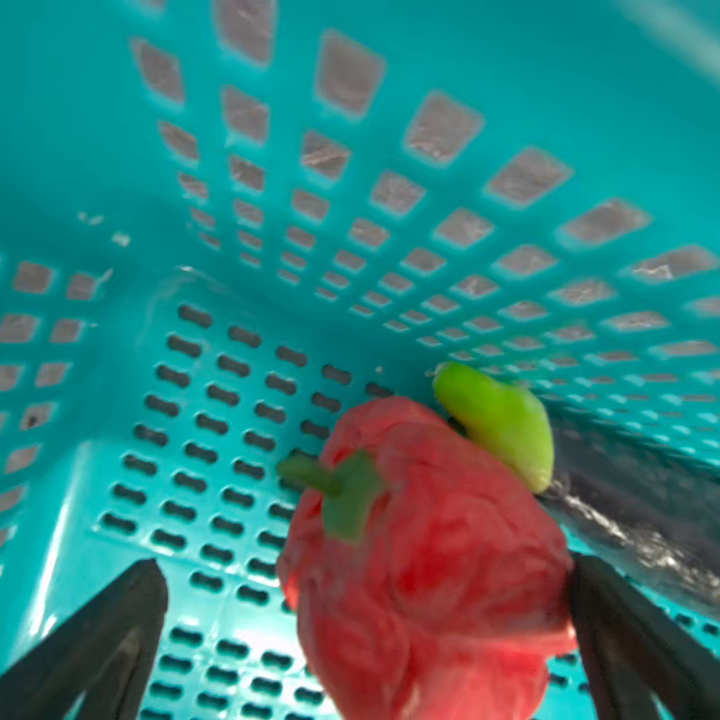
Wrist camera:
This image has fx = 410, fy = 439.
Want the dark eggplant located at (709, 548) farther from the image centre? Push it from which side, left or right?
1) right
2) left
2)

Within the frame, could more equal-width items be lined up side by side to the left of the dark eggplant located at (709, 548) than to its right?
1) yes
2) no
1)

